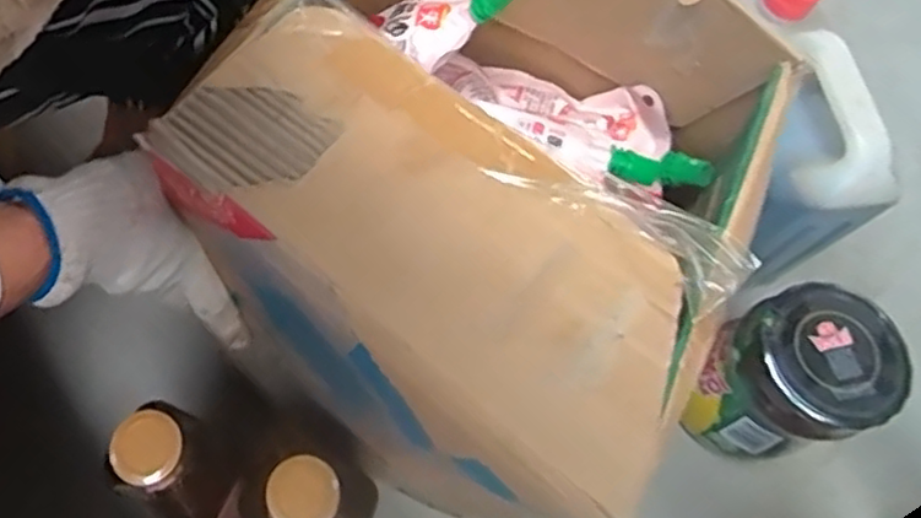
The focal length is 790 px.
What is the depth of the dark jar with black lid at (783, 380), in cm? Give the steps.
Endpoints: (697, 382), (912, 382)
Actual size ≈ 14.1 cm
Size in the image = 912 - 697 = 215 px
Distance from the camera = focal length · actual size / size in the image = 790 · 14.1 / 215 = 51.8 cm
